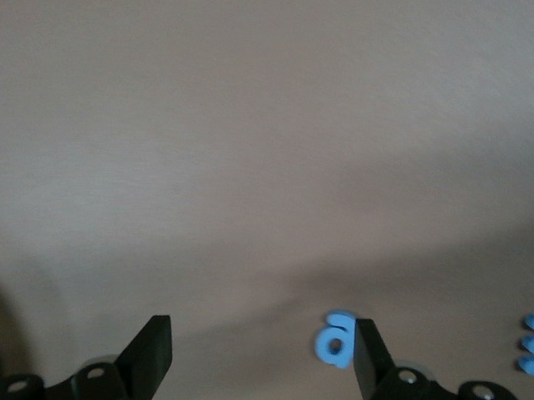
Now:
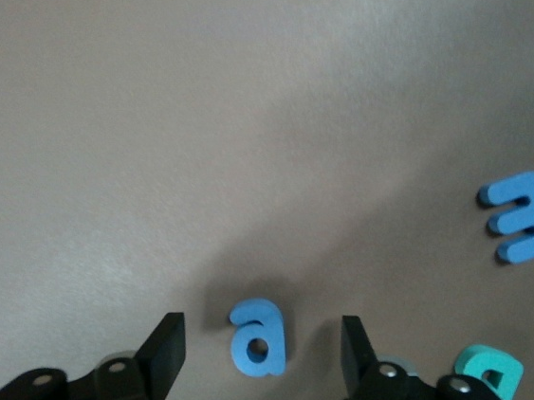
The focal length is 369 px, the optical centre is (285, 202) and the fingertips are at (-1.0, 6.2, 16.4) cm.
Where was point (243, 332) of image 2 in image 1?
[327, 332]
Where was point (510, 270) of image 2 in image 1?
[522, 376]
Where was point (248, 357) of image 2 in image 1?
[326, 350]
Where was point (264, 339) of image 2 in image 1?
[340, 340]
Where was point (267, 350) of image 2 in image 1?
[340, 348]
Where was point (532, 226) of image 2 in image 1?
out of view
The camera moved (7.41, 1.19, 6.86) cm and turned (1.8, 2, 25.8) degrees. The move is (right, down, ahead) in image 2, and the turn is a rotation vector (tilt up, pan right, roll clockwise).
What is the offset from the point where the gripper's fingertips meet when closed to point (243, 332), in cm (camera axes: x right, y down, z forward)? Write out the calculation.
In image 1: (327, 332)
Lens distortion: small
Corrected for the turn = (327, 332) rotated by (-1.8, -2, -25.8) degrees = (370, 315)
Disparity in x = 370 - 243 = 127 px
Pixels from centre = 370 - 285 = 85 px
Depth = (focal length · move right - pixels from centre · move ahead) / disparity = (369 · 7.41 - 85 · 6.86) / 127 = (2734.29 - 583.1) / 127 = 2151.19 / 127 = 16.9 cm
Right of the camera = (x - centre x) · depth / focal length = (243 - 285) · 16.9 / 369 = -1.9 cm
Down from the camera = (y - centre y) · depth / focal length = (332 - 202) · 16.9 / 369 = 6.0 cm
Offset = (right, down, depth) - fingertips = (-1.9, 6.0, 16.9) - (-1.0, 6.2, 16.4) = (-0.9, -0.2, 0.5) cm
Between the fingers? yes
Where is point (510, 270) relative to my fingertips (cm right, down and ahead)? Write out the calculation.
In image 1: (522, 376)
Lens distortion: small
Corrected for the turn = (522, 376) rotated by (-1.8, -2, -25.8) degrees = (560, 269)
Disparity in x = 560 - 510 = 50 px
Pixels from centre = 560 - 285 = 275 px
Depth = (focal length · move right - pixels from centre · move ahead) / disparity = (369 · 7.41 - 275 · 6.86) / 50 = (2734.29 - 1886.5) / 50 = 847.79 / 50 = 17.0 cm
Right of the camera ≈ 10.5 cm
Down from the camera ≈ 3.2 cm
Offset = (right, down, depth) - fingertips = (10.5, 3.2, 17.0) - (-1.0, 6.2, 16.4) = (11.5, -3.0, 0.6) cm
Between the fingers? no
